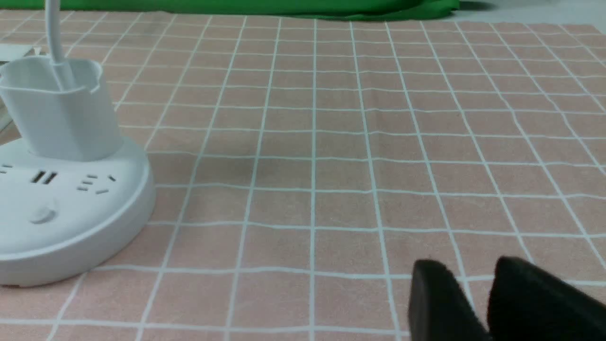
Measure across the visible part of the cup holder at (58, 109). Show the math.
Physical size ≈ 7.5 cm
Edge pixels: (43, 56), (74, 160)
Apparent size = √((74 - 43)² + (160 - 56)²) = 109 px
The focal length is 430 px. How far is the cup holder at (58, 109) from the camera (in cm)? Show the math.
Depth = focal length × physical size / apparent size = 430 × 7.5 / 109 = 29.6 cm
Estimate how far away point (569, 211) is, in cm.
33.0
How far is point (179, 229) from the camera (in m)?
0.30
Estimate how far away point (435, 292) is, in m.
0.09
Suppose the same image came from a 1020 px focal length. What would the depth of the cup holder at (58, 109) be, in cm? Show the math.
Depth = focal length × physical size / apparent size = 1020 × 7.5 / 109 = 70.2 cm
